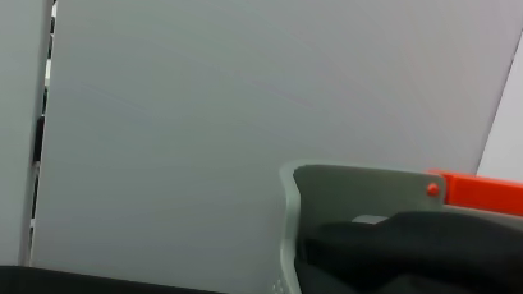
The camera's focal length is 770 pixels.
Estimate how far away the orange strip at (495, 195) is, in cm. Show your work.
Actual size ~ 2.3 cm
Edges: (493, 211), (498, 180)
Size in the image = sqrt((498 - 493)**2 + (211 - 180)**2) = 31 px
Depth = focal length * actual size / size in the image = 770 * 2.3 / 31 = 57.1 cm
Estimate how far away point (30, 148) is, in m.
0.673
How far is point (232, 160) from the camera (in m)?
0.683
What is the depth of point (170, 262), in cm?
71.7
